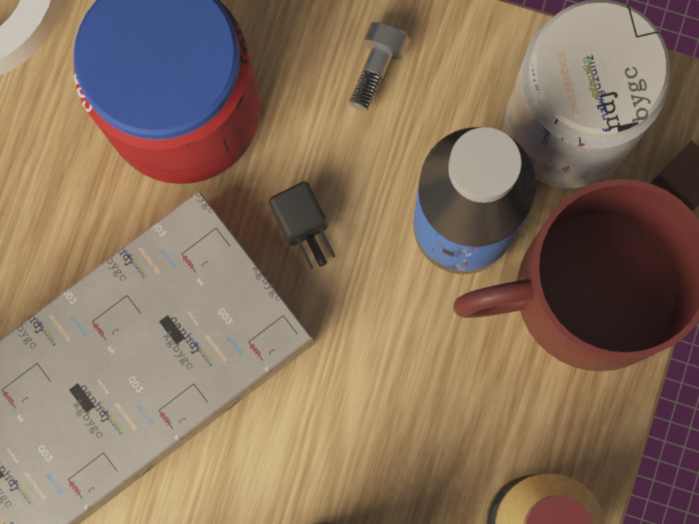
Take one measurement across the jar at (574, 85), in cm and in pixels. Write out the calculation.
True size ≈ 6.6 cm
Endpoints: (527, 49), (641, 136)
Apparent size = √((641 - 527)² + (136 - 49)²) = 143 px
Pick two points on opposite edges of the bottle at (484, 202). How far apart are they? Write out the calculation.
True size ≈ 5.1 cm
Endpoints: (417, 189), (528, 211)
Apparent size = √((528 - 417)² + (211 - 189)²) = 113 px
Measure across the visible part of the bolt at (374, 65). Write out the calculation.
True size ≈ 4.7 cm
Endpoints: (357, 108), (392, 25)
Apparent size = √((392 - 357)² + (108 - 25)²) = 90 px
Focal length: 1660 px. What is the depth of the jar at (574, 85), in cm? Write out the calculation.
Distance from the camera = focal length × true size / apparent size = 1660 × 6.6 / 143 = 76.6 cm
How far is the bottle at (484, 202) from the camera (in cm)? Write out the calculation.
Distance from the camera = focal length × true size / apparent size = 1660 × 5.1 / 113 = 74.9 cm
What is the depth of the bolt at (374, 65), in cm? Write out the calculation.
Distance from the camera = focal length × true size / apparent size = 1660 × 4.7 / 90 = 86.7 cm
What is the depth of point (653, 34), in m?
0.746
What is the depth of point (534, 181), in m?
0.748
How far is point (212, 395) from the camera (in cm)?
81.8
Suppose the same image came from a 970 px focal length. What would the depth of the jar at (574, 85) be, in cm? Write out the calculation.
Distance from the camera = focal length × true size / apparent size = 970 × 6.6 / 143 = 44.8 cm
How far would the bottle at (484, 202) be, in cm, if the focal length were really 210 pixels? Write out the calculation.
Distance from the camera = focal length × true size / apparent size = 210 × 5.1 / 113 = 9.5 cm
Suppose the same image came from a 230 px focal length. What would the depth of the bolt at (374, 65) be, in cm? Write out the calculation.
Distance from the camera = focal length × true size / apparent size = 230 × 4.7 / 90 = 12.0 cm
